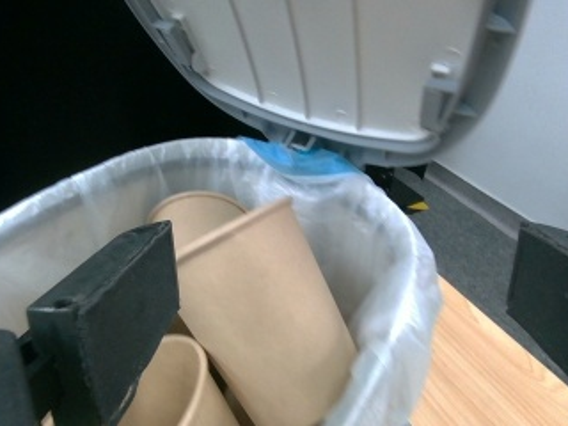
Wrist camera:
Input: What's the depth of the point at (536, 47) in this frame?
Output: About 1193 millimetres.
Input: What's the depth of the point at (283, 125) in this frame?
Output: About 240 millimetres.
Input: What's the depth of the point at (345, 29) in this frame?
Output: About 163 millimetres.
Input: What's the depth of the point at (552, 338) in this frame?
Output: About 78 millimetres.
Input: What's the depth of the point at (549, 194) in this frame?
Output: About 1304 millimetres.
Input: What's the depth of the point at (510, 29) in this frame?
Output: About 119 millimetres.
